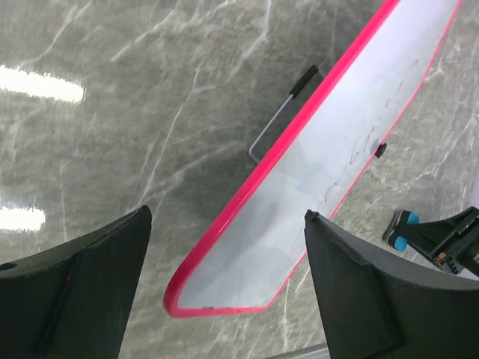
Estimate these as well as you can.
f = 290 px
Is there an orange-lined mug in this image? No.
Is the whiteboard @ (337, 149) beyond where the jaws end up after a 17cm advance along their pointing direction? No.
